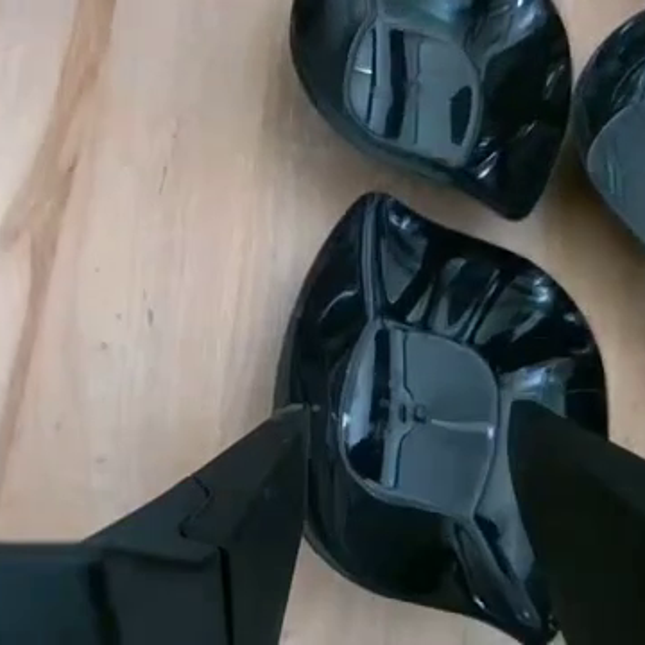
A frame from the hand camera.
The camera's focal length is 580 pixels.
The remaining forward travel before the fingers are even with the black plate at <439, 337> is 28 mm.
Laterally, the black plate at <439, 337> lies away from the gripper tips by 10 mm to the right.
